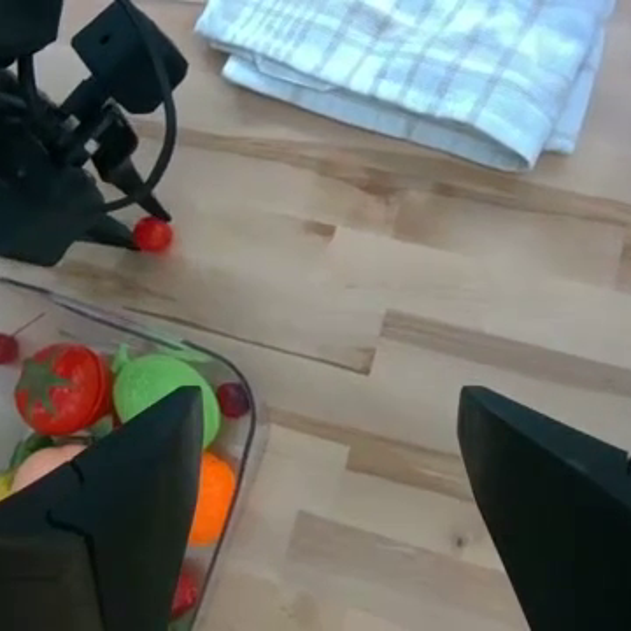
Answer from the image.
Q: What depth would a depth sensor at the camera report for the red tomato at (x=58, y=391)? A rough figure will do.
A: Around 32 cm.
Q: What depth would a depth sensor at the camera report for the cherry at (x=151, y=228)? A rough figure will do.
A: Around 37 cm.
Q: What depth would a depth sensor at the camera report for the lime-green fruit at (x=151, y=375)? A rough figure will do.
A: Around 32 cm.
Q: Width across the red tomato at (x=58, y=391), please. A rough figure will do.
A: Somewhere near 5 cm.
